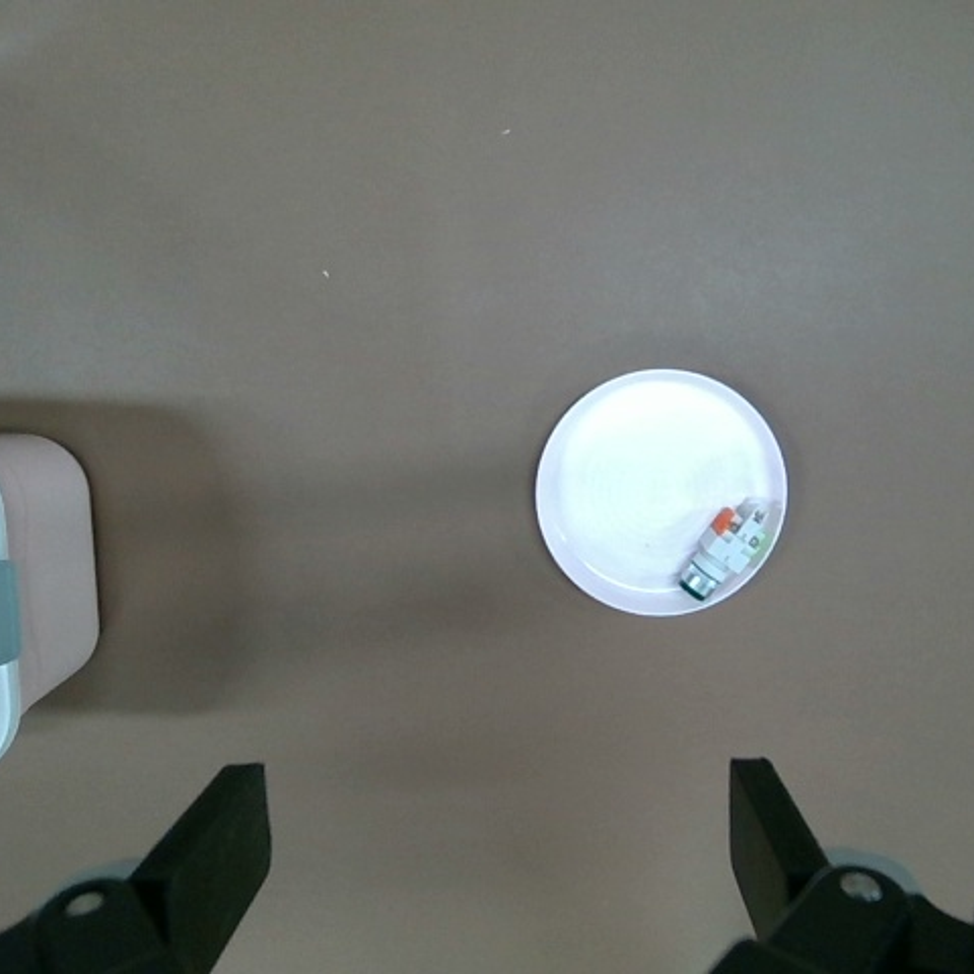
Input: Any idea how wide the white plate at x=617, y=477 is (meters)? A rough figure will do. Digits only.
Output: 0.19
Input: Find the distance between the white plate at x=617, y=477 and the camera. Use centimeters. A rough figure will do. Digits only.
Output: 59
